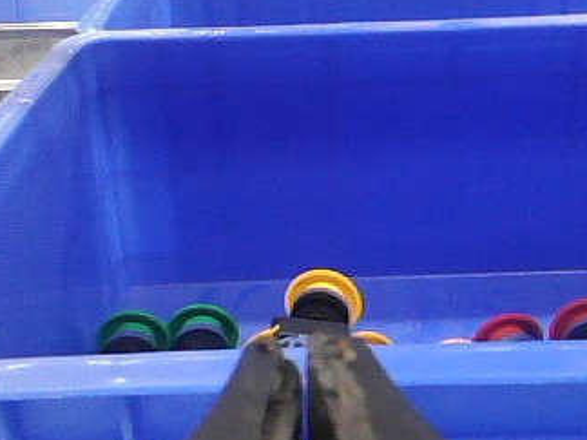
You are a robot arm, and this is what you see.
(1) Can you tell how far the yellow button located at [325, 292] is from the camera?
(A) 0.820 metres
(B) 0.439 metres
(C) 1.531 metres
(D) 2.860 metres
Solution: (B)
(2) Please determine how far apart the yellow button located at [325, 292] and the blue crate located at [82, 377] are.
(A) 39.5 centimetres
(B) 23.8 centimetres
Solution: (B)
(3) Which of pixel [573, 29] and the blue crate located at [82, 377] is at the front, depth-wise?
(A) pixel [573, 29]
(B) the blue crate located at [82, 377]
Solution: (B)
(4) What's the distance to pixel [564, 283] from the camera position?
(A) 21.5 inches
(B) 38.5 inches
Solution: (A)
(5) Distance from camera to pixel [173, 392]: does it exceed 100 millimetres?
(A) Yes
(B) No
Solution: (A)
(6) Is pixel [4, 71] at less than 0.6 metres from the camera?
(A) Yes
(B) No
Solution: (B)
